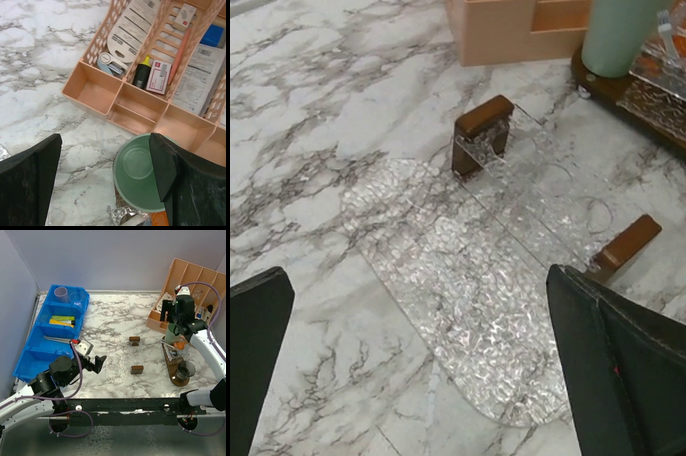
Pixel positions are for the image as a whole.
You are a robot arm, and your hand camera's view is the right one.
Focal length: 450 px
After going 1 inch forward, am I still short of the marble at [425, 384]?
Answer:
Yep
